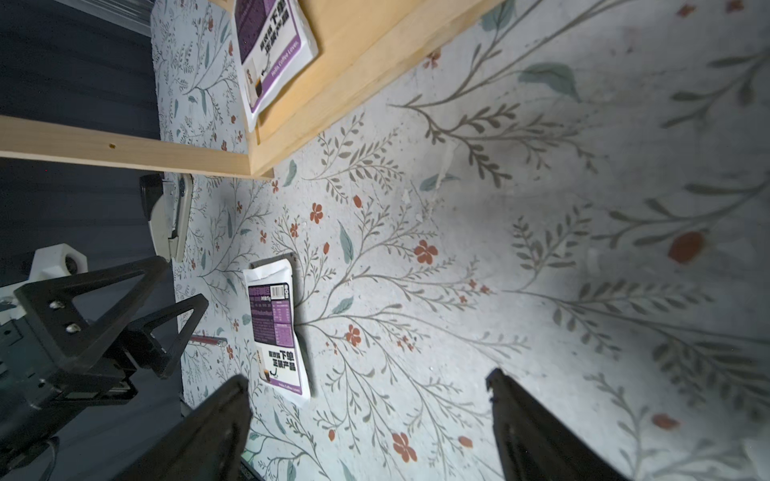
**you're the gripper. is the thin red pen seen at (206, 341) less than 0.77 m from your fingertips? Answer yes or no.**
Yes

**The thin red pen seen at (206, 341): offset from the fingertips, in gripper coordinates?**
0.255 m to the left, 0.227 m down and 0.234 m forward

